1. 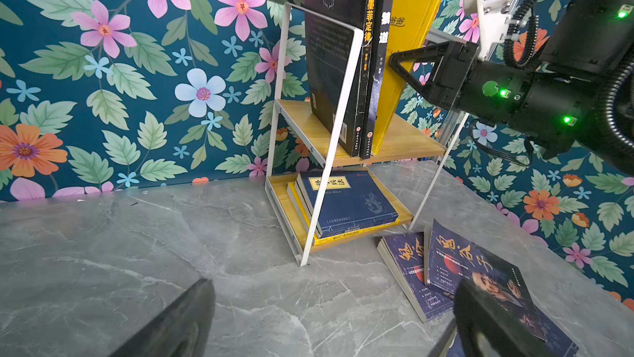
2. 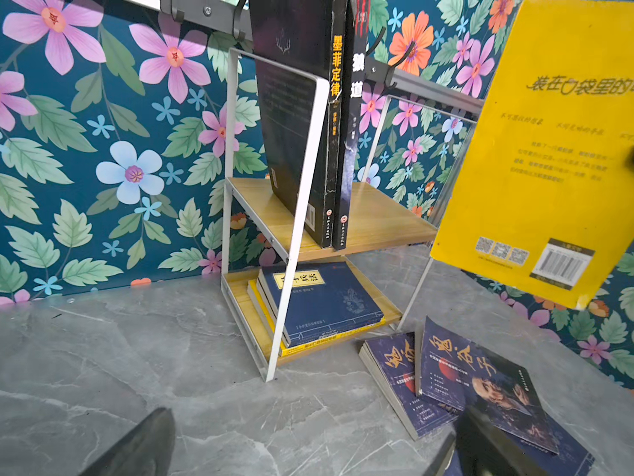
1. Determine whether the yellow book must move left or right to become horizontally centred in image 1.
left
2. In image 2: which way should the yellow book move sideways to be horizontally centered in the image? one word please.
left
